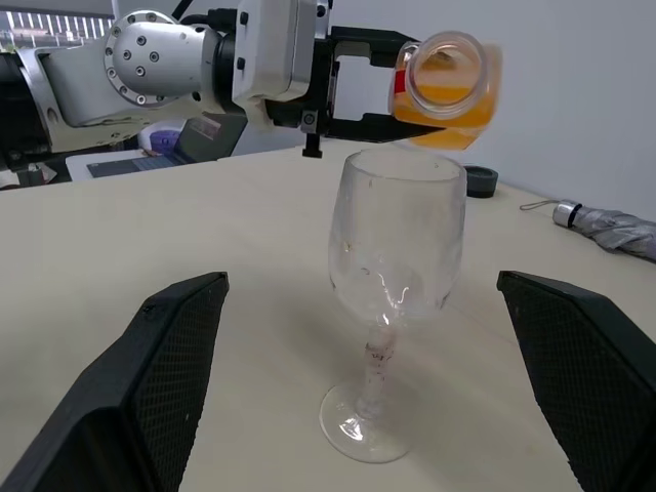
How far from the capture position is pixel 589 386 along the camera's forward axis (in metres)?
0.069

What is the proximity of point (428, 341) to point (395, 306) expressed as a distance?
153 millimetres

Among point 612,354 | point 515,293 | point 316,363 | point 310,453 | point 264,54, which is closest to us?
point 612,354

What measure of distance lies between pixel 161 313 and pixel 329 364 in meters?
0.260

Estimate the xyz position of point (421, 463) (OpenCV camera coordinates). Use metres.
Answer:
(0.062, 0.135, 0.247)

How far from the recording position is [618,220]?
51.2cm

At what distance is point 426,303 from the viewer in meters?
0.216

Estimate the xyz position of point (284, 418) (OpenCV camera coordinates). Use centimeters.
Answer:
(-2.5, 11.7, 27.1)

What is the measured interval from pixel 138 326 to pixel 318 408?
0.234 m

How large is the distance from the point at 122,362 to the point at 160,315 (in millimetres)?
12

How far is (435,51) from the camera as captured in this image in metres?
0.214

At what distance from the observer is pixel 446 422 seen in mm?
274

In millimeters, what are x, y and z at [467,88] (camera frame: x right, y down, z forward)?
(78, -84, 215)

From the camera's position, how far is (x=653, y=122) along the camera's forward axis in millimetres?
543

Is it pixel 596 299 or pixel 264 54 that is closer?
pixel 596 299

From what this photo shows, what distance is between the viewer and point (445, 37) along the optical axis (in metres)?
0.210

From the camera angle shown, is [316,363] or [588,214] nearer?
[316,363]

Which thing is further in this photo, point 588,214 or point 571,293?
point 588,214

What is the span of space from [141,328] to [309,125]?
0.641ft

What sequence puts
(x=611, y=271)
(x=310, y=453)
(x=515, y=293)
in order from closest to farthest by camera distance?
(x=515, y=293) → (x=310, y=453) → (x=611, y=271)

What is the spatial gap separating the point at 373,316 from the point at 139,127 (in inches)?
8.26

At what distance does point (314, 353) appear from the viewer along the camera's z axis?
32.8 cm

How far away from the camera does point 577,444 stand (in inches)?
2.84
